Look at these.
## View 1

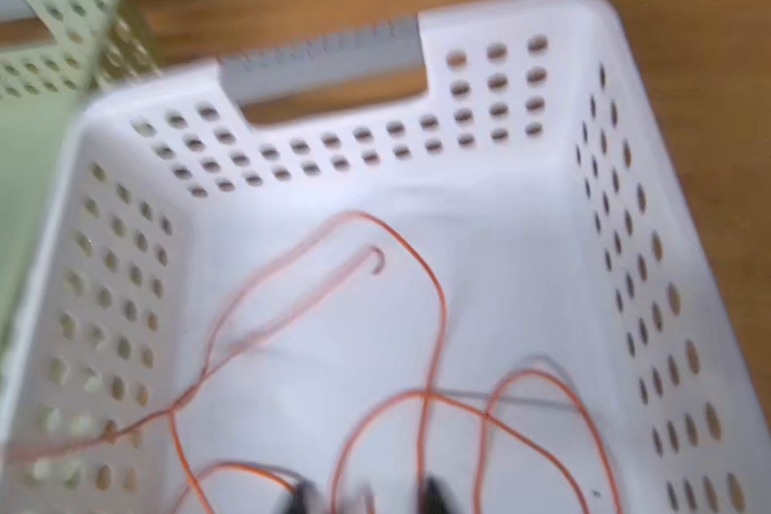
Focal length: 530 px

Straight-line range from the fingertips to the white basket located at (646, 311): 118 millimeters.
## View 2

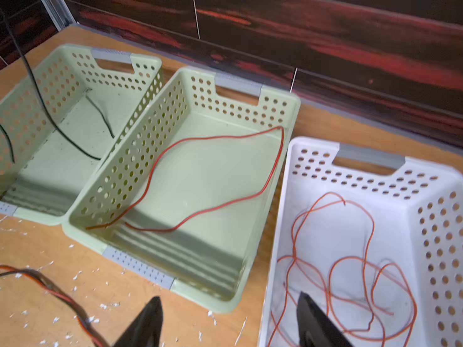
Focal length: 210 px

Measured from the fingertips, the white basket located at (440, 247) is 304 millimeters away.
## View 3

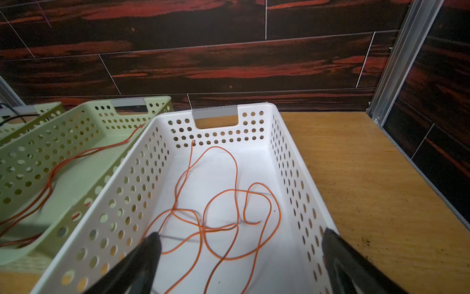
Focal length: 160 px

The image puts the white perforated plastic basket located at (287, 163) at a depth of 213 millimeters.
